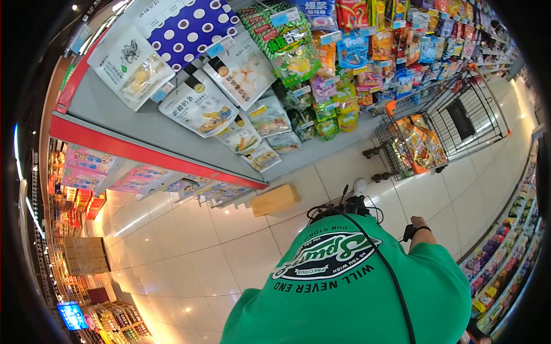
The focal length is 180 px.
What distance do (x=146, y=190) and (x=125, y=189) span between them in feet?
0.45

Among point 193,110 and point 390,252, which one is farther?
point 193,110

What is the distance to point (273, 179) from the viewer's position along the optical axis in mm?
1469

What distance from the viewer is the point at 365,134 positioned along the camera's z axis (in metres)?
1.30

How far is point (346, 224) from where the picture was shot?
411mm

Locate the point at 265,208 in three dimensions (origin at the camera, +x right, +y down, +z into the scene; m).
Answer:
(-0.120, 0.237, 1.346)

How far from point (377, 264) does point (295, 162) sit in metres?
1.20

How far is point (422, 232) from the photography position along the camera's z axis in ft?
1.35

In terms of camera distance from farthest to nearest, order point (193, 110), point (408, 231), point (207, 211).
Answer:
point (207, 211) > point (193, 110) > point (408, 231)

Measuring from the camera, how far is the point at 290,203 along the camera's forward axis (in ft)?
4.42

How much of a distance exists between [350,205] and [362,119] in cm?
94.6

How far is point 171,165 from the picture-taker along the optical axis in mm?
632

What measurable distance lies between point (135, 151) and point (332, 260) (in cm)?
66.0

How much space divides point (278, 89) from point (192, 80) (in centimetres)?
56.3

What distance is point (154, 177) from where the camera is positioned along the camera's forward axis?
0.67 m

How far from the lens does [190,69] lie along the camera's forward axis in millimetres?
479

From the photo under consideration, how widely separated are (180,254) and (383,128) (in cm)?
234.3

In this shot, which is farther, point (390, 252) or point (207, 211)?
point (207, 211)

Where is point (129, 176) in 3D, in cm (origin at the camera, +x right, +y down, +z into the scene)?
(-67.6, -0.8, 56.5)

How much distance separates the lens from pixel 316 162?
4.636 feet

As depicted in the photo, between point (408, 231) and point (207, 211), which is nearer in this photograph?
point (408, 231)

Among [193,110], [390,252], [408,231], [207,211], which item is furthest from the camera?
[207,211]

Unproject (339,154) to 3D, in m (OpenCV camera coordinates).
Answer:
(0.471, -0.194, 1.370)
